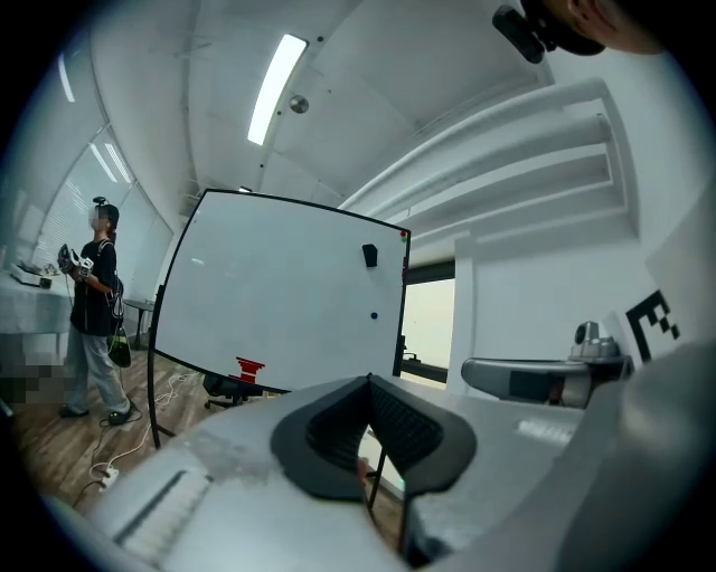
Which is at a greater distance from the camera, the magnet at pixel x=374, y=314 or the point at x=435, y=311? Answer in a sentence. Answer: The point at x=435, y=311 is further away.
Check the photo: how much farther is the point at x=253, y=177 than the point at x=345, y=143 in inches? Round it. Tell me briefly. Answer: Close to 26 inches.
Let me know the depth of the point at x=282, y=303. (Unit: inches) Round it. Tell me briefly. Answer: Roughly 27 inches from the viewpoint.
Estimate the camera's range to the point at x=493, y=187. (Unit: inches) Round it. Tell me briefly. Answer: Around 27 inches.
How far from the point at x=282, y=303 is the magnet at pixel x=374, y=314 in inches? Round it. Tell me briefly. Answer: Roughly 16 inches in a straight line.
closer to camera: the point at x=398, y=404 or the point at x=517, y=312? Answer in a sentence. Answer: The point at x=398, y=404 is nearer the lens.
